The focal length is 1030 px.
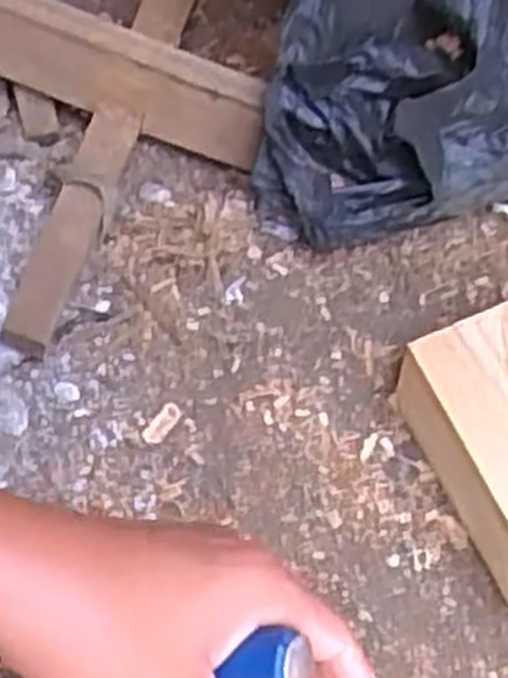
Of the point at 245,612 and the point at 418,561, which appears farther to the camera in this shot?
the point at 418,561

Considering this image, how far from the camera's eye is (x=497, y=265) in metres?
0.558

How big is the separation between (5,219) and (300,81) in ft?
0.568

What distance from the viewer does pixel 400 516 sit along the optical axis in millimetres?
490

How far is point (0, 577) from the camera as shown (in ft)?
0.954

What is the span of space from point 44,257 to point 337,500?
0.188 m

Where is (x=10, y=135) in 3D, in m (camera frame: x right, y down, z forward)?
(-0.134, -0.111, 0.578)

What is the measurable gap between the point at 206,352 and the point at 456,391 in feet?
0.434

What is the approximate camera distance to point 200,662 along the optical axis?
1.033 feet

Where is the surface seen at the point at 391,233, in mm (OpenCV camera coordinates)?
(73, -55, 554)

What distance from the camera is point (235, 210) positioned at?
0.552m

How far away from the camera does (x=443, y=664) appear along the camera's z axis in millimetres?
460

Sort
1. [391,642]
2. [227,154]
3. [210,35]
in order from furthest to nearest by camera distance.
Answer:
[210,35] > [227,154] > [391,642]

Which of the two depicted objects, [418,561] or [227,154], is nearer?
[418,561]

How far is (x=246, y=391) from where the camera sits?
51.8 cm

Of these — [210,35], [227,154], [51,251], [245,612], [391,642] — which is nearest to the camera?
[245,612]

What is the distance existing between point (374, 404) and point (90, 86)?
0.225m

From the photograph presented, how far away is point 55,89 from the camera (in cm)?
56.8

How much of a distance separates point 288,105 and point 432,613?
0.259 meters

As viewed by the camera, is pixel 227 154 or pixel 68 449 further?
pixel 227 154

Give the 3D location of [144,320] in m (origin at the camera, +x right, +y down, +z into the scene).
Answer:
(-0.057, -0.009, 0.532)

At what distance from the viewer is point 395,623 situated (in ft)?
1.533

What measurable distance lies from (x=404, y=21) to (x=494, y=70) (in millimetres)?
52
